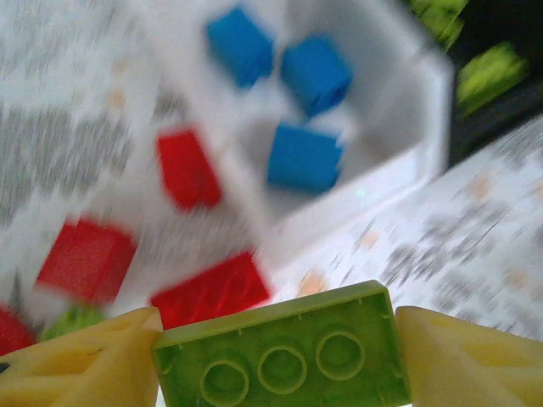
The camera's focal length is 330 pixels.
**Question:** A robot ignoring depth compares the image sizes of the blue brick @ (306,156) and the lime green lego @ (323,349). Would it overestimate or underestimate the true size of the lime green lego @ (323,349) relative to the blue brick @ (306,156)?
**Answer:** overestimate

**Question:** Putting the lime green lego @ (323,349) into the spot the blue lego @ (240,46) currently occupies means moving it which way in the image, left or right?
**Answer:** left

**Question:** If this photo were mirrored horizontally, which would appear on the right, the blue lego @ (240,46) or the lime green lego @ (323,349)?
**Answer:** the blue lego

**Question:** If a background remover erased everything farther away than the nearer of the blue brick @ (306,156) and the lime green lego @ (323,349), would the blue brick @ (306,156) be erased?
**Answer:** yes

